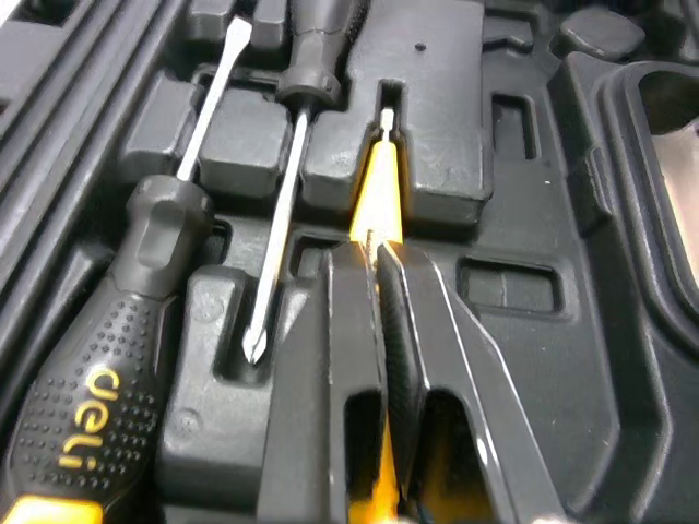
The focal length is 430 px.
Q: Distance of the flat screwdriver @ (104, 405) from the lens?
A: It's 7.8 cm away.
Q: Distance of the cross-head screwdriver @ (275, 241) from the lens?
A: It's 10.8 cm away.
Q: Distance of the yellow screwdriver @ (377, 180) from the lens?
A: It's 11.4 cm away.
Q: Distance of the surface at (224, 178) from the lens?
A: It's 11.3 cm away.
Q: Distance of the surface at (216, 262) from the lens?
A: It's 10.9 cm away.
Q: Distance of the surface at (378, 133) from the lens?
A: It's 12.2 cm away.
